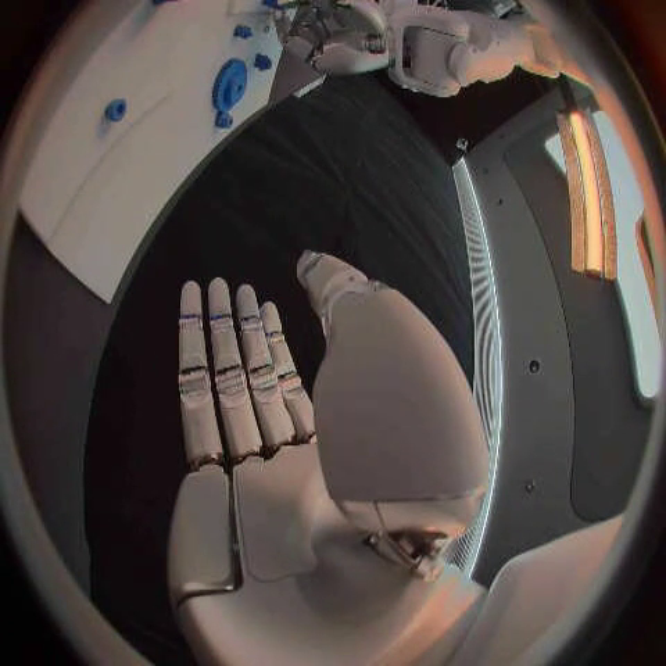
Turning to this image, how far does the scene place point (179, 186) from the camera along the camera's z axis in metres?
0.177

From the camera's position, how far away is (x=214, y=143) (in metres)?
0.196
